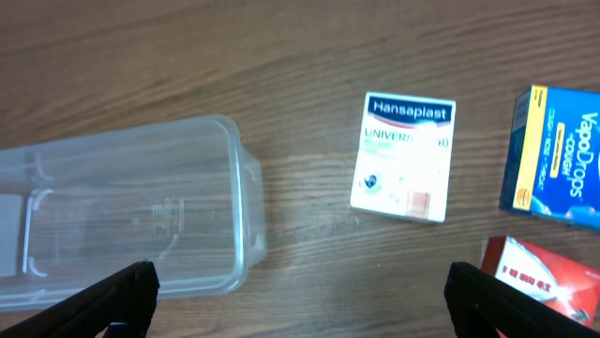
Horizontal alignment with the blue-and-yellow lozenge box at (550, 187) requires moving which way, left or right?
right

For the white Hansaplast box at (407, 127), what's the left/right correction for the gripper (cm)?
right: 9.8 cm

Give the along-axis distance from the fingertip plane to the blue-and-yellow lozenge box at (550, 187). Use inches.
5.9 in

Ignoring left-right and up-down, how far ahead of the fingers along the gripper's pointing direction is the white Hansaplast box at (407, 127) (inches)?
7.6 in

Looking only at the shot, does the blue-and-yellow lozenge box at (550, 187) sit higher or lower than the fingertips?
higher

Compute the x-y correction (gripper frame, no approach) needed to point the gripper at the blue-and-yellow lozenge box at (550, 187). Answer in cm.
right: 20.8 cm, down: 4.7 cm

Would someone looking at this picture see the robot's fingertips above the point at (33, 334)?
yes

